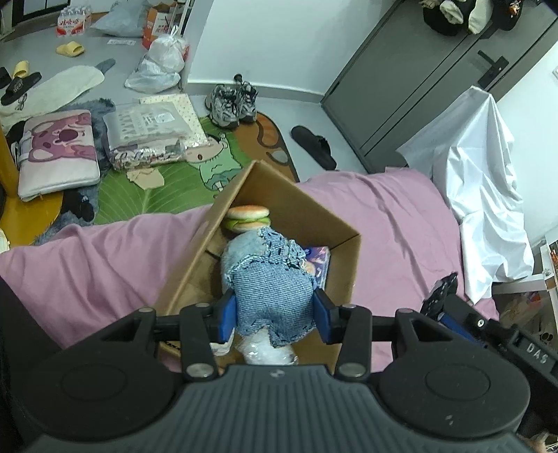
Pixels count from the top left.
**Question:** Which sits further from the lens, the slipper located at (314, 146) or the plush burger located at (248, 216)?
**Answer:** slipper

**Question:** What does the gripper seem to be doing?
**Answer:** Handling a blue-grey soft item over a box

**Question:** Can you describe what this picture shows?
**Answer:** A black gripper holds a fuzzy blue-grey item over an open brown box on pink fabric, with a cluttered floor and patterned rug beyond.

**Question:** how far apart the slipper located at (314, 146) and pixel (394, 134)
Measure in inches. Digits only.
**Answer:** 17.2

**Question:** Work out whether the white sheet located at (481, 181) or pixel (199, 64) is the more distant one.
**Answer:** pixel (199, 64)

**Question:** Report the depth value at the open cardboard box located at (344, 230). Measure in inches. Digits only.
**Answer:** 11.2

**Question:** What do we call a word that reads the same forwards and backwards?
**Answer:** It is called a palindrome.

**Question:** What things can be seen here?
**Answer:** Black gripper, brown box, blue-grey soft item, burger-like toy, pink fabric, patterned rug, shoes, plastic bags, white cloth

